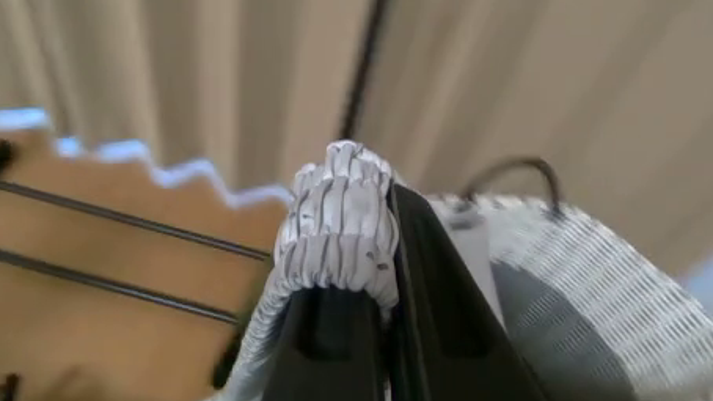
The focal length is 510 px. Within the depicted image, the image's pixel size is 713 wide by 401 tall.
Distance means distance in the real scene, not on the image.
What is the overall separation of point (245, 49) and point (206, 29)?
75mm

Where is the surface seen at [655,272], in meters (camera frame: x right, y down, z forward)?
(0.397, 0.097, 0.690)

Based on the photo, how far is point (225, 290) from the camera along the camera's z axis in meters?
0.991

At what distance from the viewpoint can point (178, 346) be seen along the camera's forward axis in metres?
0.902

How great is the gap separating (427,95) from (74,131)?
758 millimetres

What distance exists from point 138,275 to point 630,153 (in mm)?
971

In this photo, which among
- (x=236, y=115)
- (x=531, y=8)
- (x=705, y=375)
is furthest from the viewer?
(x=236, y=115)

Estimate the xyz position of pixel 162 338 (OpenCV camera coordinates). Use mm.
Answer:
(-351, 251, 904)

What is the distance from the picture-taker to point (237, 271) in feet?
3.355

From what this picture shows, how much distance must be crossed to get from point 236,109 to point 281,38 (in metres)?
0.201

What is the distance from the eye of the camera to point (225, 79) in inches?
38.29

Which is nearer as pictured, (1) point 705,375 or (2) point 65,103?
(1) point 705,375

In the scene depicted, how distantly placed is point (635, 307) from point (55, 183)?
1103mm

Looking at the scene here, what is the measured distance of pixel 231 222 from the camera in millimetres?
1094

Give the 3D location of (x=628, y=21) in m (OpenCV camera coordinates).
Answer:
(0.417, -0.274, 0.808)

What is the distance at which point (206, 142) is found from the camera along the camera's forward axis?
3.602 ft

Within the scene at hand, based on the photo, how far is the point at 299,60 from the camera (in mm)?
904

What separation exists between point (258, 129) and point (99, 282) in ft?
1.390

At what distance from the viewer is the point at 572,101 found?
3.028 ft

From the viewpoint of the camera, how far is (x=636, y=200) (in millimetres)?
1047

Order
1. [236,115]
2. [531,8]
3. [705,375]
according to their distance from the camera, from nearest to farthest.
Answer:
[705,375], [531,8], [236,115]

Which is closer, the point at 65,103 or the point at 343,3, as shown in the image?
the point at 343,3
